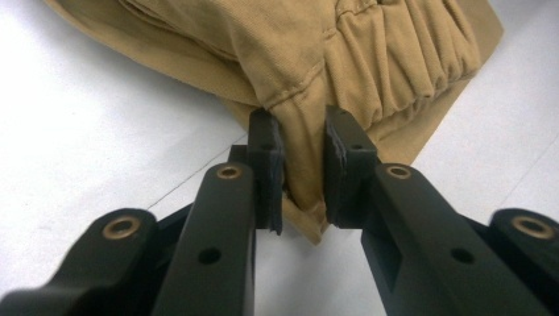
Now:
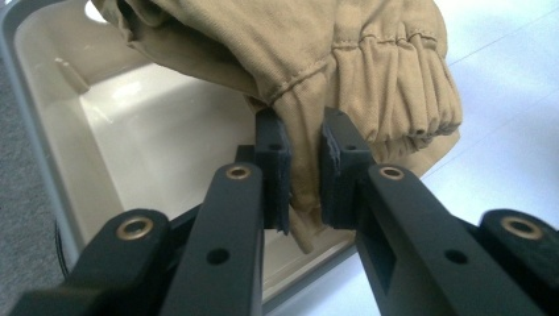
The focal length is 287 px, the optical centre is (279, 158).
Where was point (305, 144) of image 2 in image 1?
moved
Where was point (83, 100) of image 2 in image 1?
out of view
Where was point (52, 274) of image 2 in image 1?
out of view
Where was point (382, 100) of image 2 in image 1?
moved
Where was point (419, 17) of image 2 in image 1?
out of view
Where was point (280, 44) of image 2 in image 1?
moved
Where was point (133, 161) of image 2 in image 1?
out of view
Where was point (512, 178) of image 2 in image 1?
out of view
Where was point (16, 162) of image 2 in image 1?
out of view
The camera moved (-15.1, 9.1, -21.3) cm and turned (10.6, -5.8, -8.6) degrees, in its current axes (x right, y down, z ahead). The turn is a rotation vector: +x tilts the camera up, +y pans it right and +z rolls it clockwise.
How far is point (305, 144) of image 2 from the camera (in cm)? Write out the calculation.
In image 1: it moved, so can't triangulate
Depth by eye ≈ 10.6 cm
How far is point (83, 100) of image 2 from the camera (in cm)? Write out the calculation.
In image 1: out of view, so can't triangulate
Depth by eye ≈ 26.6 cm
